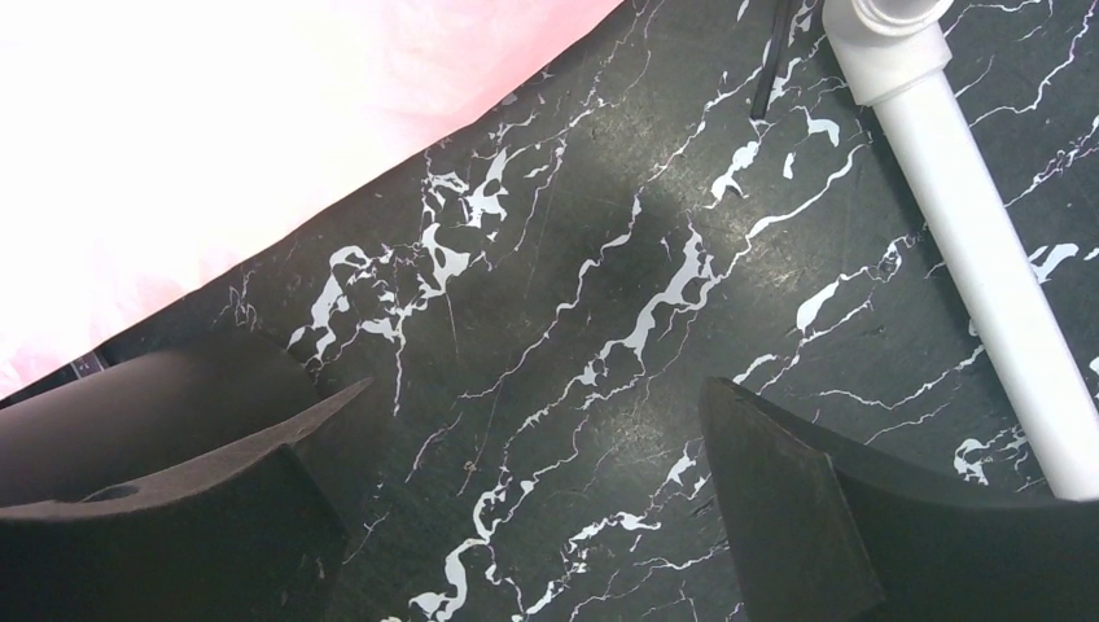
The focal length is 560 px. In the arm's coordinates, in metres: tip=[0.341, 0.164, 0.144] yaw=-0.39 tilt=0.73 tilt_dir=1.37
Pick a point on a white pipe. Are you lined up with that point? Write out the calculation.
White pipe: pixel (890, 61)
Going straight down, the gripper lands at: (574, 312)
Gap right in the picture ≈ 0.120 m
Gap up in the picture ≈ 0.101 m
Picture right, in the arm's axes = (cos(yaw), sin(yaw)) = (cos(-0.39), sin(-0.39)) = (0.925, -0.380)
Picture up, in the arm's axes = (-sin(yaw), cos(yaw)) = (0.380, 0.925)
Move = gap right × picture right + gap up × picture up = 0.120 × (0.925, -0.380) + 0.101 × (0.380, 0.925) = (0.149, 0.048) m
Target = tip + move = (0.341, 0.164) + (0.149, 0.048) = (0.490, 0.212) m
Distance to move = √(0.149² + 0.048²) = 0.157 m
Lined up (within 0.02 m)? 0.157 ≥ 0.02, so no
